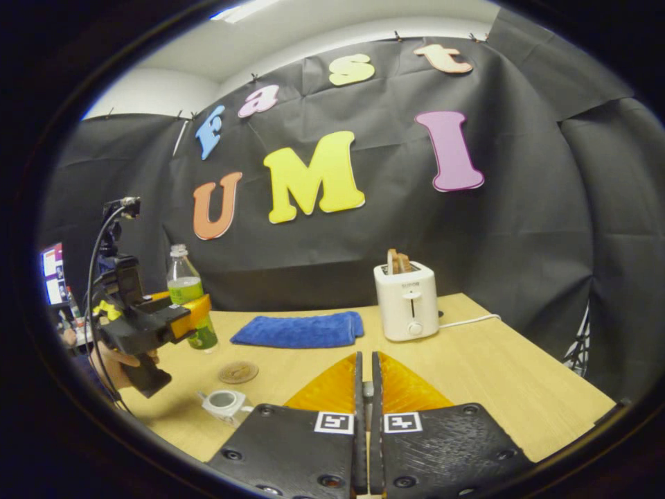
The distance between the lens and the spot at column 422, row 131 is 54.2cm.
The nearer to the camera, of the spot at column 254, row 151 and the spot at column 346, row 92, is the spot at column 346, row 92.
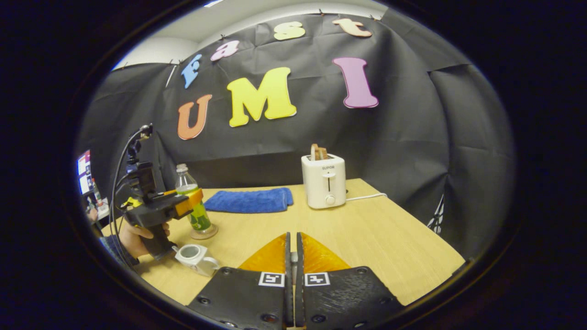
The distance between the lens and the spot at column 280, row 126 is 62.7cm.
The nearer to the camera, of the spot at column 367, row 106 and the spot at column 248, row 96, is the spot at column 367, row 106.
